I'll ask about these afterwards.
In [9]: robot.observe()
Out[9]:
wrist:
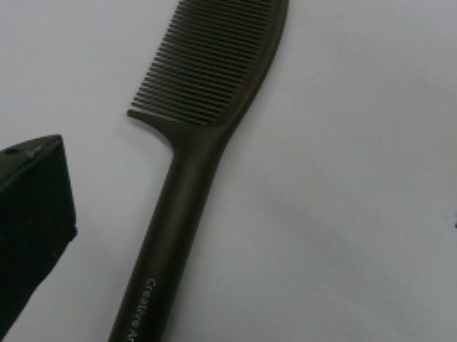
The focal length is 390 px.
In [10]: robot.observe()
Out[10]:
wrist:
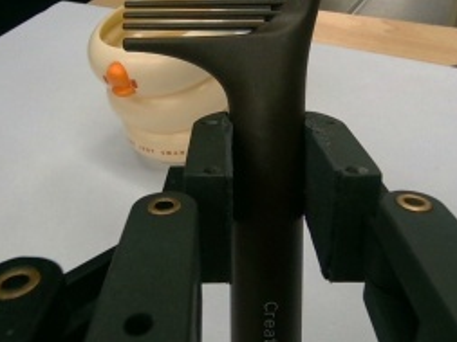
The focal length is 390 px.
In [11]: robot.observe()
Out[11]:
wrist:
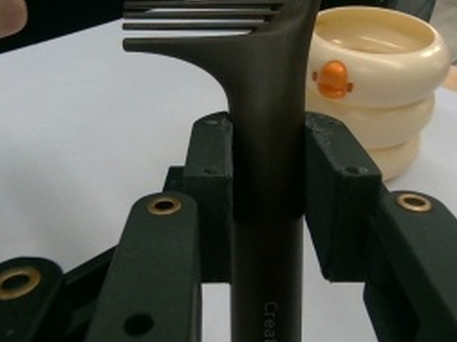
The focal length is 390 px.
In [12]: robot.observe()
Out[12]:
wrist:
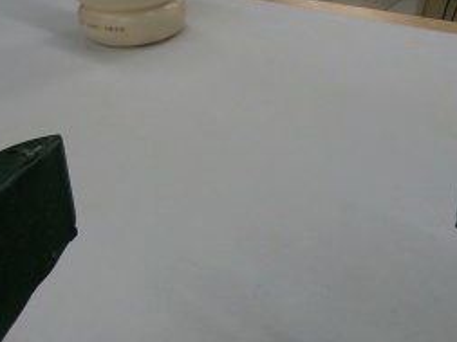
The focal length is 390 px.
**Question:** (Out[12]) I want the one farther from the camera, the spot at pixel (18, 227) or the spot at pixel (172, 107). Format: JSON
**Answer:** {"estimate": "spot at pixel (172, 107)"}

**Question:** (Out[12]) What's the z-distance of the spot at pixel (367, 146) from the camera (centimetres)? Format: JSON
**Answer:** {"estimate_cm": 22.9}

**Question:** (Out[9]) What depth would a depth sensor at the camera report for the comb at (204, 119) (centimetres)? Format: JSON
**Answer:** {"estimate_cm": 16.8}

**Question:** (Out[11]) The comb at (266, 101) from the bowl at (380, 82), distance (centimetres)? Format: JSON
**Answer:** {"estimate_cm": 15.9}

